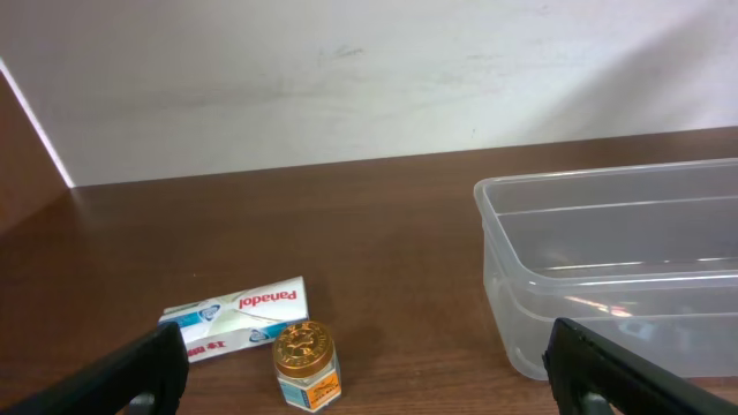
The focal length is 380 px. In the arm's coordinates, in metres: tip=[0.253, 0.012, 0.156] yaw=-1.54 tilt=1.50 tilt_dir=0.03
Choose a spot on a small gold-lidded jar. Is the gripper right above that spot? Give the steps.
Small gold-lidded jar: at (306, 362)
Where the gripper would land: below the image
Offset right in the image ≈ -0.051 m
Offset up in the image ≈ 0.089 m
Image right, in the arm's axes = (cos(yaw), sin(yaw)) = (cos(-1.54), sin(-1.54)) = (0.031, -1.000)
Image up, in the arm's axes = (-sin(yaw), cos(yaw)) = (1.000, 0.031)
Move = offset right · image right + offset up · image up = -0.051 · (0.031, -1.000) + 0.089 · (1.000, 0.031) = (0.087, 0.054) m
Goal = tip + move = (0.253, 0.012) + (0.087, 0.054) = (0.340, 0.066) m
Length of the move = √(0.087² + 0.054²) = 0.102 m
Lined up (within 0.02 m)? 0.102 ≥ 0.02, so no
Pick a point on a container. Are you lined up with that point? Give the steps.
Container: at (611, 240)
Where the gripper would land: below the image
Offset right in the image ≈ 0.199 m
Offset up in the image ≈ 0.202 m
Image right, in the arm's axes = (cos(yaw), sin(yaw)) = (cos(-1.54), sin(-1.54)) = (0.031, -1.000)
Image up, in the arm's axes = (-sin(yaw), cos(yaw)) = (1.000, 0.031)
Move = offset right · image right + offset up · image up = 0.199 · (0.031, -1.000) + 0.202 · (1.000, 0.031) = (0.208, -0.193) m
Goal = tip + move = (0.253, 0.012) + (0.208, -0.193) = (0.461, -0.181) m
Length of the move = √(0.208² + (-0.193)²) = 0.284 m
Lined up (within 0.02 m)? 0.284 ≥ 0.02, so no
